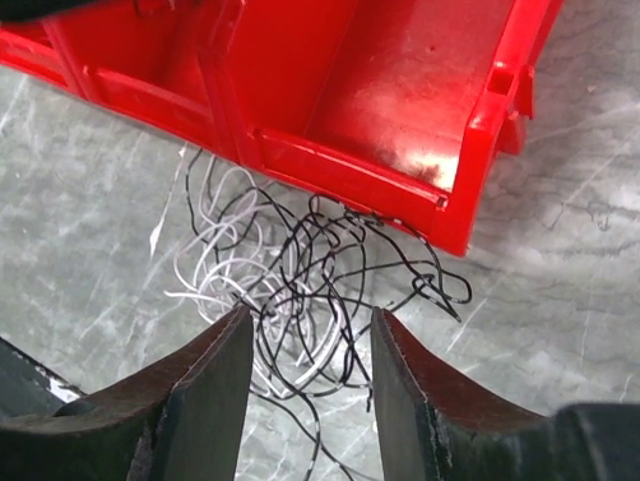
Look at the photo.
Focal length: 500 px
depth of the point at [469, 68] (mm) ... 239
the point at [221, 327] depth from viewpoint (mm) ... 123
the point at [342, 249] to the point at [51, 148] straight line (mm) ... 242
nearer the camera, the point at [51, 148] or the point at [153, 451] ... point at [153, 451]
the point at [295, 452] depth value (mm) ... 260
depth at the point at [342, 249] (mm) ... 260
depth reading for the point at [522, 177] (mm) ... 226
